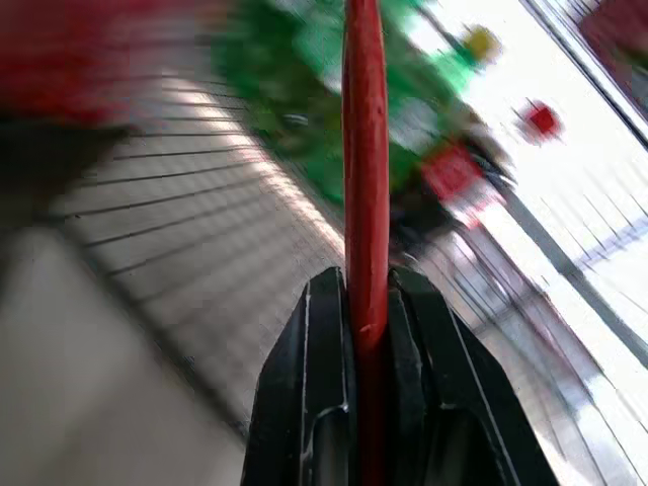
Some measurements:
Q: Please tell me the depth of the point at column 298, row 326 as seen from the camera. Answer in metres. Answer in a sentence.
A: Looking through the camera, the point at column 298, row 326 is about 0.071 metres away.
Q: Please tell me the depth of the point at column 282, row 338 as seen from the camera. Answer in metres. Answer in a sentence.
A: The point at column 282, row 338 has a depth from the camera of 0.070 metres.
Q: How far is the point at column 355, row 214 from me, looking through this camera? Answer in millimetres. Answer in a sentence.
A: In this image, the depth of the point at column 355, row 214 is roughly 68 millimetres.
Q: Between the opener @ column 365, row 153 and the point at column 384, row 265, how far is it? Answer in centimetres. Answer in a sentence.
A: The segment joining the point at column 384, row 265 and the opener @ column 365, row 153 has a length of 2.0 centimetres.
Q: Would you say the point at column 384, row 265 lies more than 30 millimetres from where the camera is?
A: Yes.
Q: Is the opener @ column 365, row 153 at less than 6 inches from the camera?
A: Yes.
